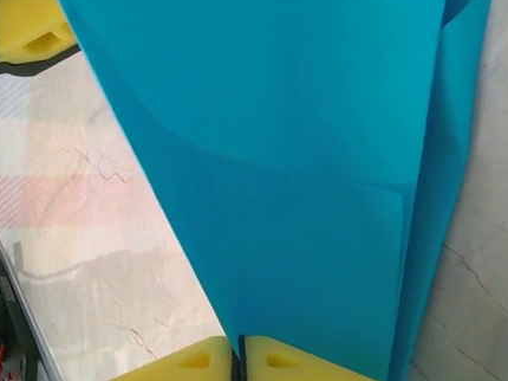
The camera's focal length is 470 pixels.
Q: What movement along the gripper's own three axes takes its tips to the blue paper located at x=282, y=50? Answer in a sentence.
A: Relative to the gripper's fingertips, the blue paper located at x=282, y=50 is positioned 0.3 in to the right, 2.2 in up and 1.0 in forward.
